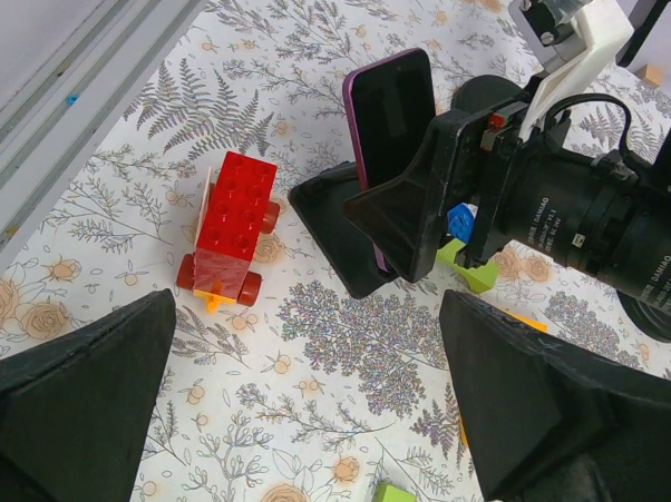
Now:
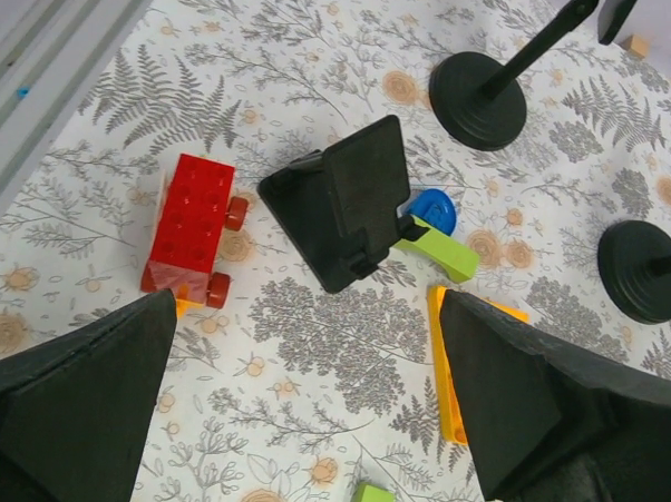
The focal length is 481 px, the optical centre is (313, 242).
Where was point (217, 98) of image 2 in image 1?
[252, 110]
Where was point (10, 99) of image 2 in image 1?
[60, 105]
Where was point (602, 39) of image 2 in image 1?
[618, 64]
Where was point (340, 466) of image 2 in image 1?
[362, 466]
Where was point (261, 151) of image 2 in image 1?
[292, 161]
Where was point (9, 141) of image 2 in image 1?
[57, 143]
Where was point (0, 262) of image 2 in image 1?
[46, 253]
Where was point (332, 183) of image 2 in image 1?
[365, 186]
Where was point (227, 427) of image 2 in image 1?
[254, 422]
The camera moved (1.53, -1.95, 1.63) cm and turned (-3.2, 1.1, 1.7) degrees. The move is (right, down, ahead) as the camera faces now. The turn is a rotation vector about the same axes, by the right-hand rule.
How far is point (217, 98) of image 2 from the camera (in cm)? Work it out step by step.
Match in image 1: (252, 110)
Lens distortion: small
Without the rotation = (252, 110) rotated by (3.2, -1.1, -1.7) degrees = (237, 82)
Disparity in x = 237 - 217 = 20 px
Pixels from centre = 237 - 313 = -76 px
Depth = (focal length · move right - pixels from centre · move ahead) / disparity = (481 · 1.53 - (-76) · 1.63) / 20 = (735.93 - (-123.88)) / 20 = 859.81 / 20 = 43.0 cm
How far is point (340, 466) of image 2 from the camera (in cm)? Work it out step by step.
Match in image 1: (362, 466)
Lens distortion: small
Without the rotation = (362, 466) rotated by (3.2, -1.1, -1.7) degrees = (358, 432)
Disparity in y = 432 - 466 = -34 px
Pixels from centre = 432 - 242 = 190 px
Depth = (focal length · move down - pixels from centre · move ahead) / disparity = (481 · (-1.95) - 190 · 1.63) / (-34) = (-937.95 - 309.7) / (-34) = -1247.65 / (-34) = 36.7 cm
